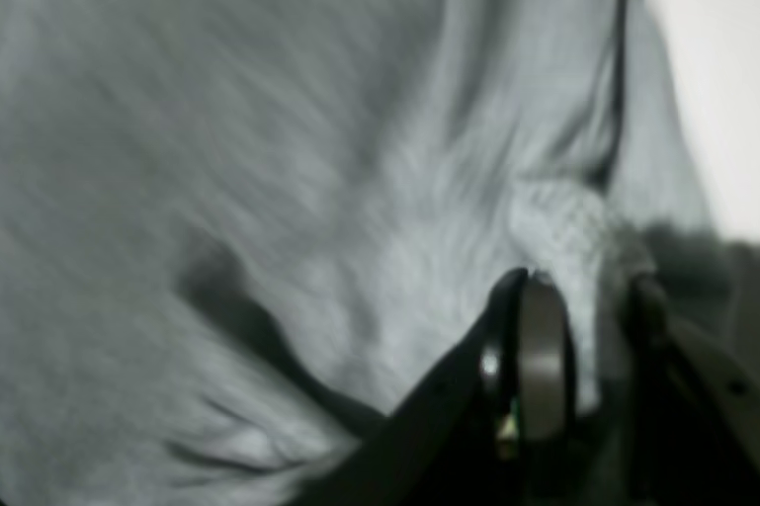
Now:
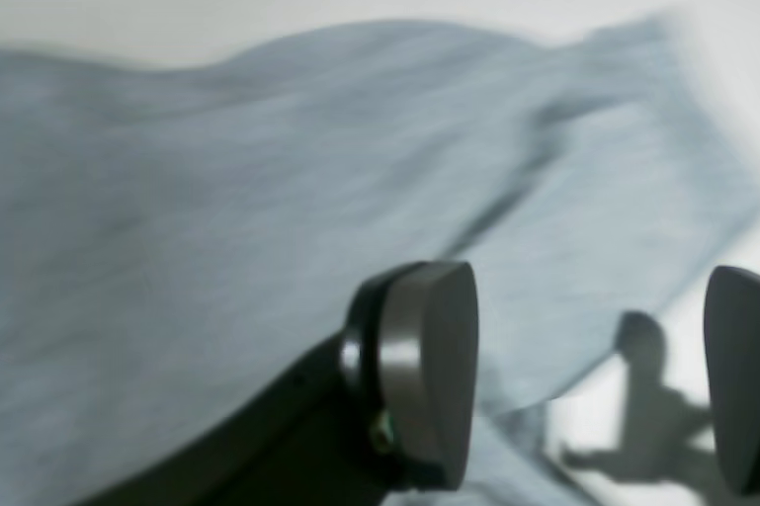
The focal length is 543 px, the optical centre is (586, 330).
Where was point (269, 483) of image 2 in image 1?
on the gripper
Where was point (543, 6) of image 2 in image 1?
out of view
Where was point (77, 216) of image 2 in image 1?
out of view
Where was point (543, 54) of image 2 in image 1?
out of view
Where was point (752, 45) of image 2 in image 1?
out of view
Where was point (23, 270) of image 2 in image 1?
out of view
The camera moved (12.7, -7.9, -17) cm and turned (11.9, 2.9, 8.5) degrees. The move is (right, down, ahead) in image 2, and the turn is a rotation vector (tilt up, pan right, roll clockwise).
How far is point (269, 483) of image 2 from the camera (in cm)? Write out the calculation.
In image 1: it moves with the camera, so can't triangulate
Depth by eye ≈ 6.5 cm
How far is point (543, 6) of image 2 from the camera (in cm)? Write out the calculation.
In image 1: out of view, so can't triangulate
Depth by eye ≈ 28.2 cm
